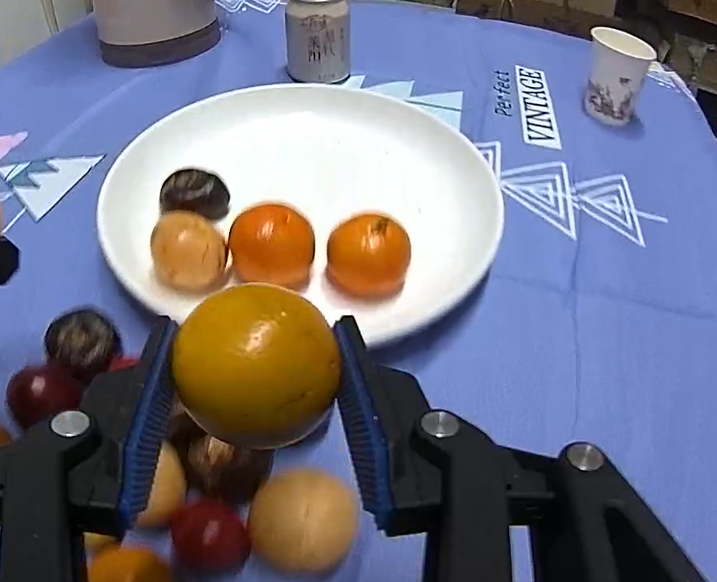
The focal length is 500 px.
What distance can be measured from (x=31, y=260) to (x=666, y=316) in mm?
432

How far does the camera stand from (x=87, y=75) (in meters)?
0.477

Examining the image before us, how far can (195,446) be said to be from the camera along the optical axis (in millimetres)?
200

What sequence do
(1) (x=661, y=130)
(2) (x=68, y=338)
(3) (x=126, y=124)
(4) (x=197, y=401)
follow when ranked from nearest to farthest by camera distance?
1. (4) (x=197, y=401)
2. (2) (x=68, y=338)
3. (3) (x=126, y=124)
4. (1) (x=661, y=130)

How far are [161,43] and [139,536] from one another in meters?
0.509

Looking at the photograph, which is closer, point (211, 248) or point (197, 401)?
point (197, 401)

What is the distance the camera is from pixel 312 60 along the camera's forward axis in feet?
1.440

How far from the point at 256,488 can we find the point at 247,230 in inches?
5.20

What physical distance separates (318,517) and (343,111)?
0.313 meters

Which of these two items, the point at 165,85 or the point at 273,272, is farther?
the point at 165,85

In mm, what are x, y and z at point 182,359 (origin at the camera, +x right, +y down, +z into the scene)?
(-37, 15, 100)

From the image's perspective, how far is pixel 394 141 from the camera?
375 mm

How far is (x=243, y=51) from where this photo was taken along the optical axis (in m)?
0.509

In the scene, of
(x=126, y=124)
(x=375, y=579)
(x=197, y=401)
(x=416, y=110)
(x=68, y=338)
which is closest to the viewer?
(x=197, y=401)

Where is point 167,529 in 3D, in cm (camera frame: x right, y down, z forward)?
(-7.8, 11.0, 19.1)

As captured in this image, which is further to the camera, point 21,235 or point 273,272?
point 21,235

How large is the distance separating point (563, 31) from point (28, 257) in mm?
1402

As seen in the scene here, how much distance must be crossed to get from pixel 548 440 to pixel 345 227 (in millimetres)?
158

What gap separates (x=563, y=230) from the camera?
34.0 centimetres

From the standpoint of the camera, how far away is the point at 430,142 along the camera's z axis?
1.186 ft

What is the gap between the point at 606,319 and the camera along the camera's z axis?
28.6 centimetres

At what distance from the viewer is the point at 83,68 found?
48.9 centimetres

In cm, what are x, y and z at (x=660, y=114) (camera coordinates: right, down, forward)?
(36.2, -17.9, 47.1)
